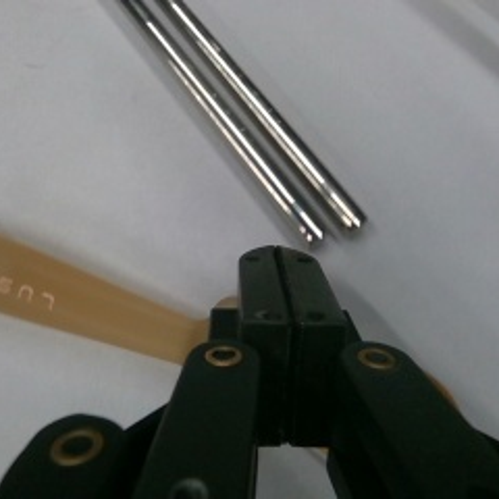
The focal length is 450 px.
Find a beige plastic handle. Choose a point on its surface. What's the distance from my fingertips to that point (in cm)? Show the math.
Where the fingertips would meet: pixel (263, 284), depth ≈ 11.2 cm
Beige plastic handle: pixel (38, 298), depth ≈ 11.0 cm
Forward = object depth - fingertip depth = 11.0 - 11.2 = -0.2 cm
Right of the fingertips ≈ -5.5 cm
Down from the fingertips ≈ 0.3 cm
Distance = √(forward² + right² + down²) = √((-0.2)² + (-5.5)² + 0.3²) = 5.5 cm
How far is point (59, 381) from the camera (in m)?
0.112
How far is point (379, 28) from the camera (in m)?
0.138
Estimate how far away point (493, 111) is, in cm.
13.1
